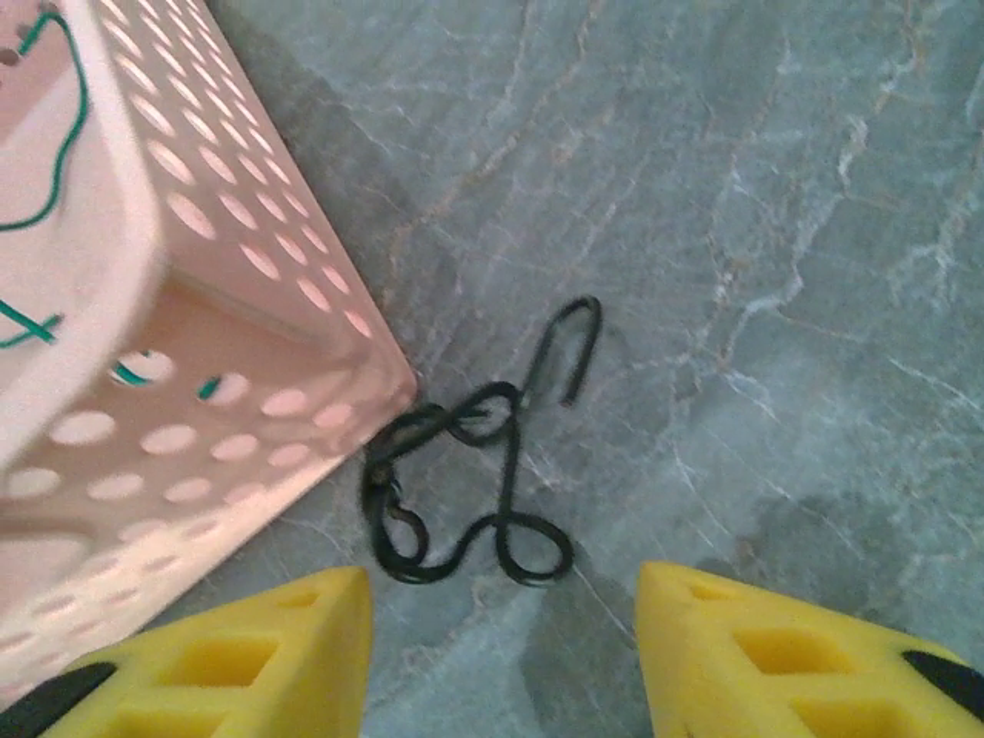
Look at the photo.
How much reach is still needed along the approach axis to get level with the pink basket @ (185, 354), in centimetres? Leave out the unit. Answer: 1.2
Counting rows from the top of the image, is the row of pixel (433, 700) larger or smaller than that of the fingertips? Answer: larger
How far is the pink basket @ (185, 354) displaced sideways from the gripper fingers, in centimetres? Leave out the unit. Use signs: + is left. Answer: 4.7
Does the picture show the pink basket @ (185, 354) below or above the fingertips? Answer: above
